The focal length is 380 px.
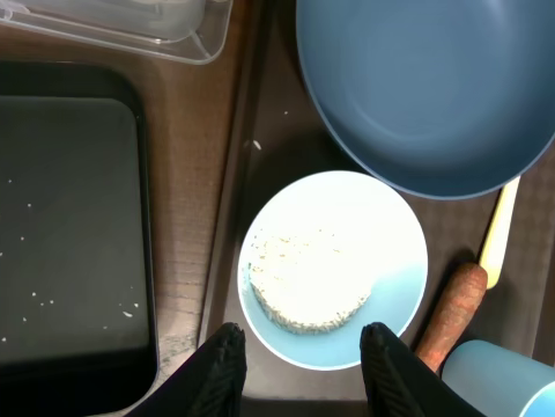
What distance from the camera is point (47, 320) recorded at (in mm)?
234

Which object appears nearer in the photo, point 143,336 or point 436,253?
point 143,336

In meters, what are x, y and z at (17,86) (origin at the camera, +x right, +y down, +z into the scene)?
(-0.148, -0.070, 0.223)

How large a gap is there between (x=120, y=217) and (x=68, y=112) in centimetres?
6.8

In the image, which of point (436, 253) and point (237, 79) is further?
point (436, 253)

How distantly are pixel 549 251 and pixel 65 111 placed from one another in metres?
0.380

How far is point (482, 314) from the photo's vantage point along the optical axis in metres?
0.298

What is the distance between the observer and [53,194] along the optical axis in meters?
0.230

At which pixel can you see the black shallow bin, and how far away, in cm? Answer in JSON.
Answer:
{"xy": [43, 174], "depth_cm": 22.8}

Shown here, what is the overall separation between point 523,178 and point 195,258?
0.267 m

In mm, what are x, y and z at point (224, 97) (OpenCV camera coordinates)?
(-34, -72, 247)

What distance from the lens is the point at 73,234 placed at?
0.767ft

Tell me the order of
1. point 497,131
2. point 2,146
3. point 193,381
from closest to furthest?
point 193,381 < point 2,146 < point 497,131

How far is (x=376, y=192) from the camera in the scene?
0.228 meters

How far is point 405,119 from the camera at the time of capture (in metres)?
0.271

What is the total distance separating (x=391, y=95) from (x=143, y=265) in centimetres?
20.6

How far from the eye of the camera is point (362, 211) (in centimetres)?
24.8

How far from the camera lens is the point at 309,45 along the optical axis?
0.235 metres
